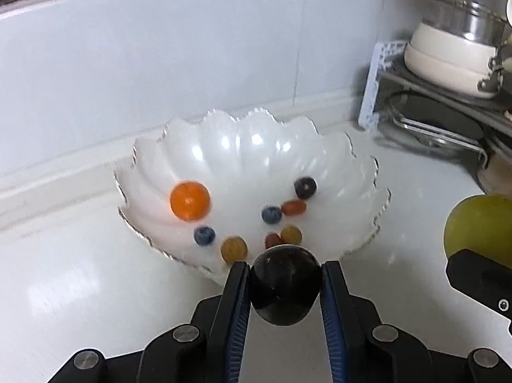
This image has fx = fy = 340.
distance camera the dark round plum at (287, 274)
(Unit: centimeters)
11.0 cm
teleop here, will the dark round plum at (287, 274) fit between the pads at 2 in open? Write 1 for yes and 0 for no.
1
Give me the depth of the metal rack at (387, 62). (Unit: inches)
20.8 in
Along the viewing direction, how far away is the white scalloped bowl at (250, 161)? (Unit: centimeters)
45.3 cm
